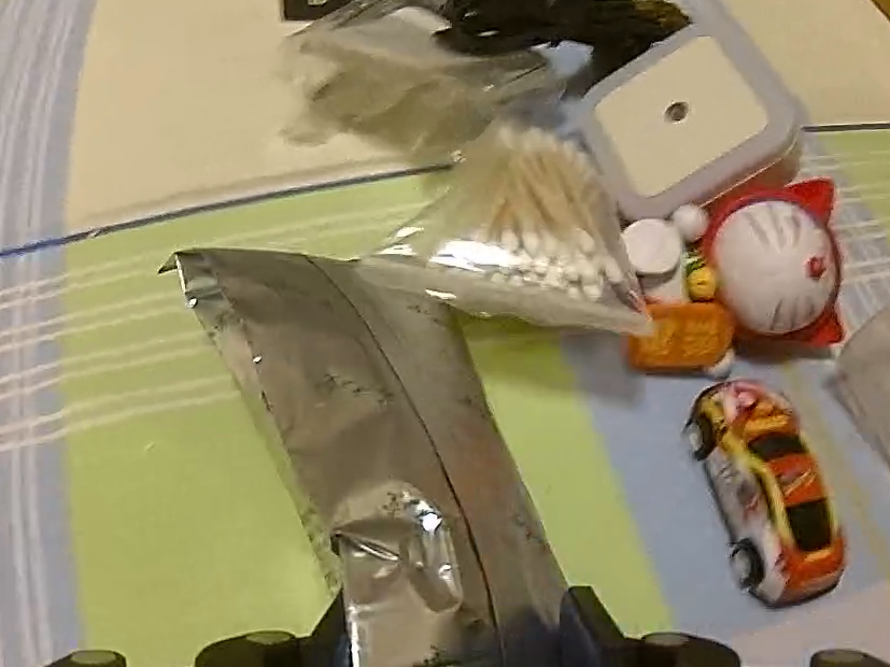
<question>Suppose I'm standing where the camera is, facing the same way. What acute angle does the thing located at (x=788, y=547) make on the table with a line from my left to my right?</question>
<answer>77°</answer>
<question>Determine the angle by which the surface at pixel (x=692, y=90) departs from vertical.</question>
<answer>49°</answer>
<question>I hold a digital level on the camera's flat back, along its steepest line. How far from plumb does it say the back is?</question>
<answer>57°</answer>
